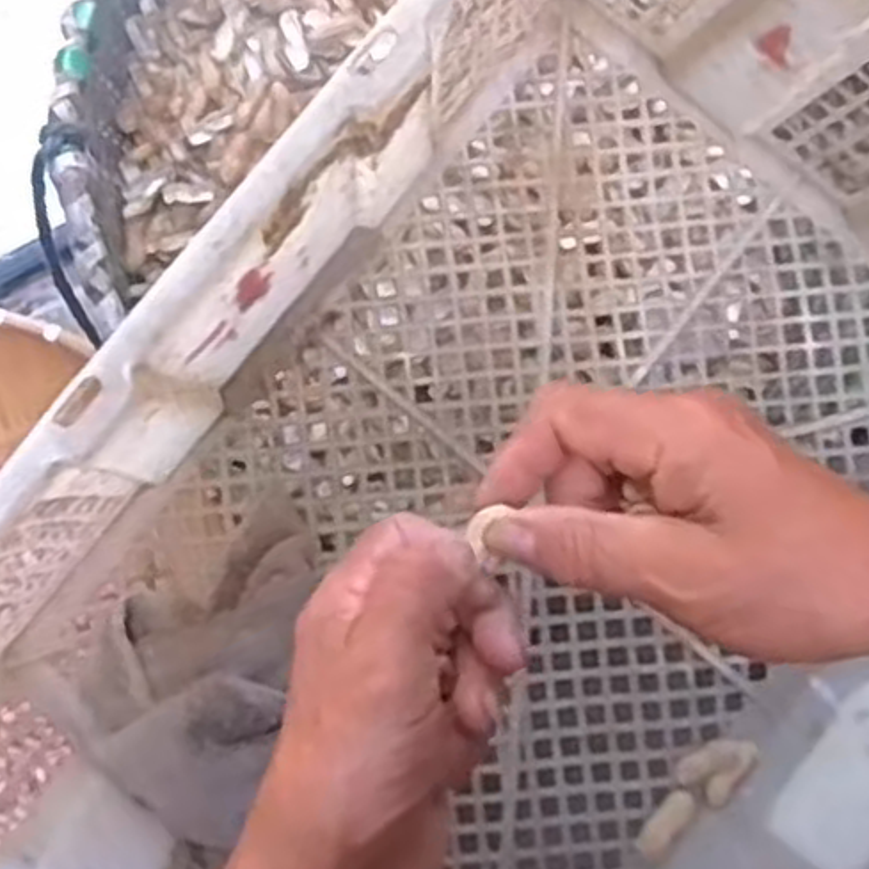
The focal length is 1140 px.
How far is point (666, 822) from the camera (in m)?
0.534
